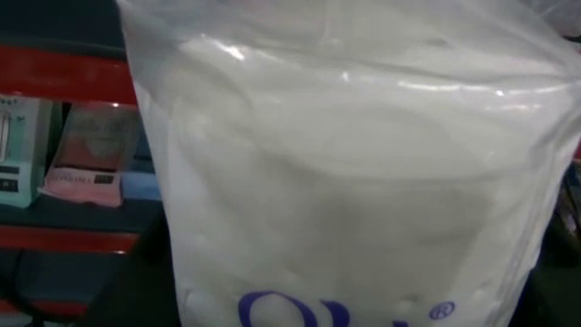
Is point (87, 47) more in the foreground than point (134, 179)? Yes
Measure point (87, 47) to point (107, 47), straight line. 0.5 in
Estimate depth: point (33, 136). 24.3 in
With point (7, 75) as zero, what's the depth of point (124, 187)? 13.7 in
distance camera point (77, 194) 25.2 in
